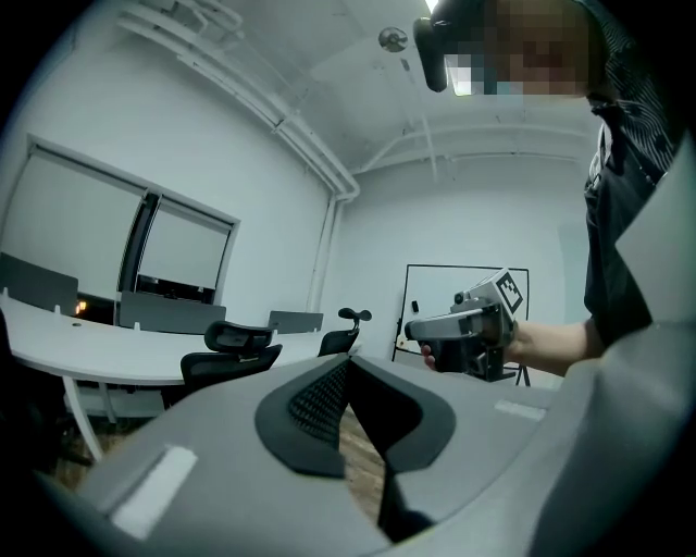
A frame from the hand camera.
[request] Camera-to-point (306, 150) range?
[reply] 1.55 m
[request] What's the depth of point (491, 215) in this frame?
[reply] 1.55 m
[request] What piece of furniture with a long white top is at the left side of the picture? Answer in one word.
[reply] Desk
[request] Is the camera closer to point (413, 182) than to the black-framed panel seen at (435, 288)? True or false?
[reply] False
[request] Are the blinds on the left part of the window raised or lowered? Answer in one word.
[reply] Lowered
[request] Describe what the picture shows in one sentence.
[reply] A fisheye view from a gripper shows a person in dark clothes holding a handheld device with a black-and-white square marker in a white-walled office with desks, black chairs and a whiteboard.
